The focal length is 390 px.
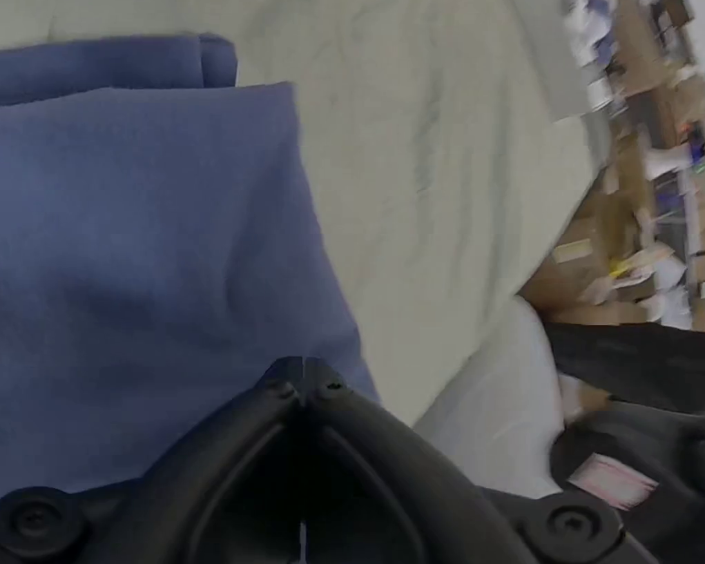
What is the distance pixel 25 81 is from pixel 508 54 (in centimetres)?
44.1

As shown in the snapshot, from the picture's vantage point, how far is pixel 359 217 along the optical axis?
0.626 ft

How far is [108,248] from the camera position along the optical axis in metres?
0.102

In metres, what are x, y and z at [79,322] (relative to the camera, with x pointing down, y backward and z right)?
(0.016, -0.099, -0.080)

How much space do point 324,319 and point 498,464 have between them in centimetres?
19.6

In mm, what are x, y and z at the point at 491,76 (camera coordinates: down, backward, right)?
(-185, -320, 137)

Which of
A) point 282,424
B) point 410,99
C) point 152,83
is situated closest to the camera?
point 282,424

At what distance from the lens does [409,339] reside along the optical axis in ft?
0.721

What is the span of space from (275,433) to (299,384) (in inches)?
0.73

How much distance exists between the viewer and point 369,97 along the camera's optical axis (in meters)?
0.198

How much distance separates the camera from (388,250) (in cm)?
20.6

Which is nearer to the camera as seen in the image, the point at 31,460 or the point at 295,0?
the point at 31,460

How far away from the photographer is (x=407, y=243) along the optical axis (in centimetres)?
21.8

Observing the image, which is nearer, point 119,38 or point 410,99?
point 119,38

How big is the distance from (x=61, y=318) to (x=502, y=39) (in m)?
0.458

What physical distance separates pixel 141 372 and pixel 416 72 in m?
0.233

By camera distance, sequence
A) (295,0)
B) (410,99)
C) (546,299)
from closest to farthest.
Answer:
(295,0)
(410,99)
(546,299)

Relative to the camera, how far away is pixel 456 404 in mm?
279

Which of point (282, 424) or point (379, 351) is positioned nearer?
point (282, 424)

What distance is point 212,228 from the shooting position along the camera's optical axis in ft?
0.416

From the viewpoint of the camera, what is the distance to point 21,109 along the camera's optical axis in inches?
3.00

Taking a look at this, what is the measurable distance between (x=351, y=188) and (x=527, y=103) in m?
0.320

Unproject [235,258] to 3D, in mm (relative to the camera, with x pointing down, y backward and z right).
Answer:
(-8, -135, -41)
